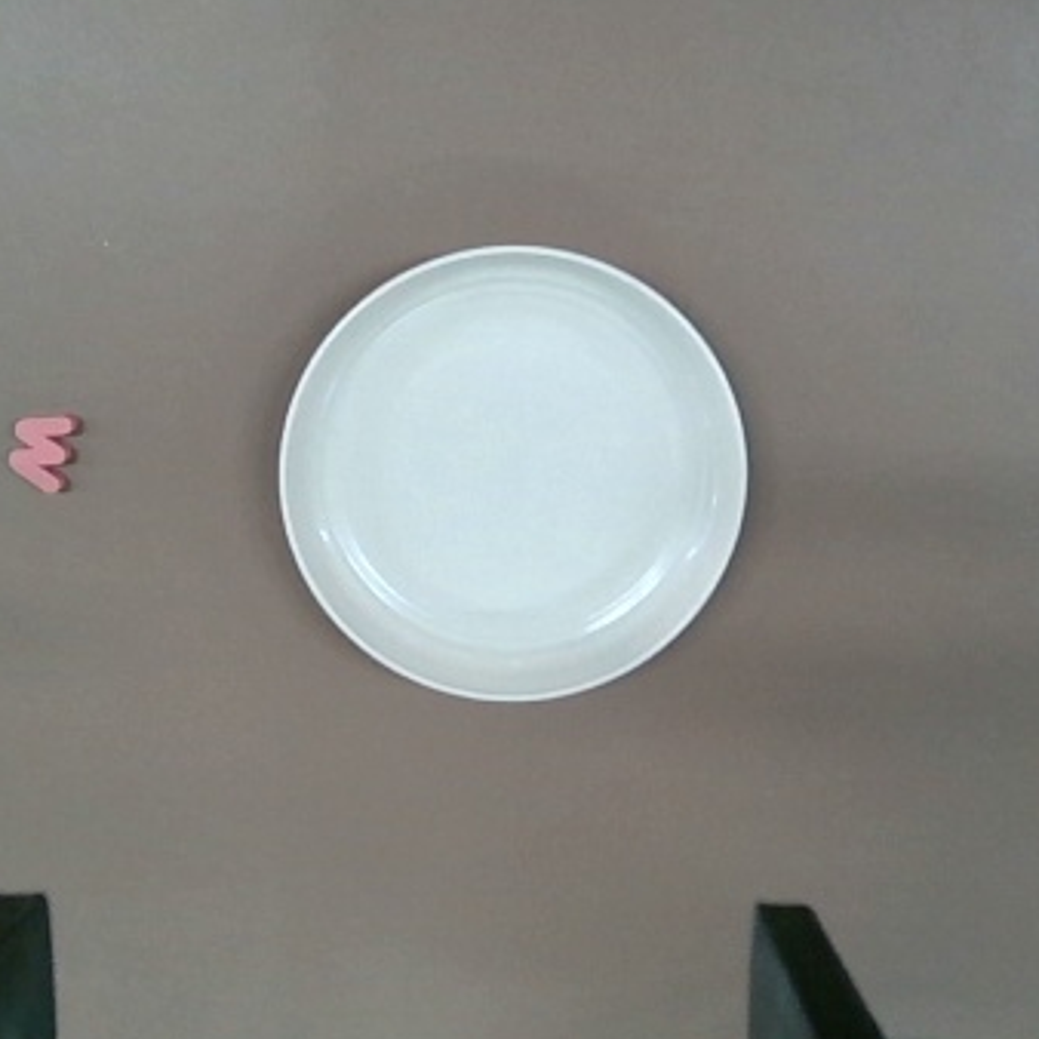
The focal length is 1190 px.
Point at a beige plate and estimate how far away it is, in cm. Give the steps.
Position in the image: (517, 468)
Edges: (278, 474), (748, 474)
Size in the image = 748 - 278 = 470 px
True size: about 20.0 cm
Depth = focal length * true size / size in the image = 1190 * 20.0 / 470 = 50.6 cm
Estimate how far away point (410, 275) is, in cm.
48.5
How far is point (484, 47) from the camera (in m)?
0.487
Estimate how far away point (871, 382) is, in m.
0.519
